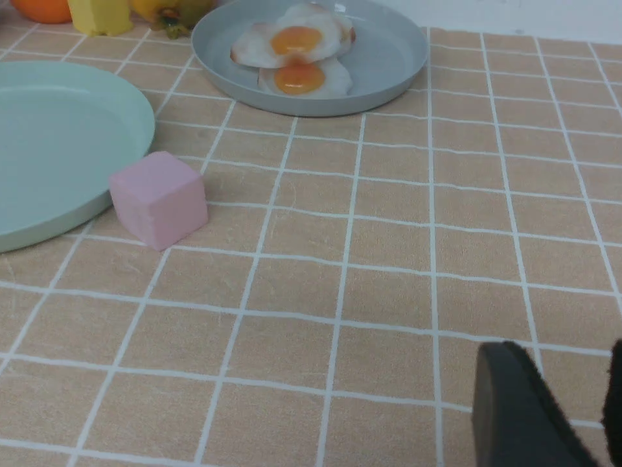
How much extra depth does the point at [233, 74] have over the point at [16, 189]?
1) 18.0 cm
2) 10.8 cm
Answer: 2)
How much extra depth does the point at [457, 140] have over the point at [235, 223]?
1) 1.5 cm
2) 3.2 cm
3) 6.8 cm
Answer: 3)
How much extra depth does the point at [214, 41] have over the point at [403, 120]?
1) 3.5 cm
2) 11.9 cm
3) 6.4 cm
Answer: 3)
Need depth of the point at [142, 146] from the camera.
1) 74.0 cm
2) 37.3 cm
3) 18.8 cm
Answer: 2)
